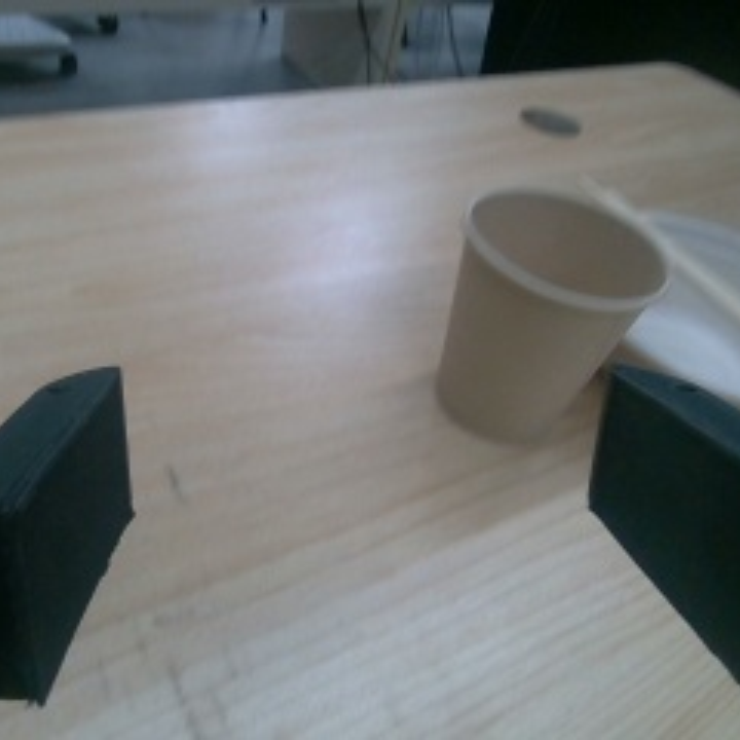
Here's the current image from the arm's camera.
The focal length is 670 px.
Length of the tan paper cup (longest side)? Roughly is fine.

Roughly 10 centimeters.

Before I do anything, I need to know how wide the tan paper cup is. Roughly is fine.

Roughly 6 centimeters.

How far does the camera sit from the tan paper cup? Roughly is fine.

Roughly 22 centimeters.

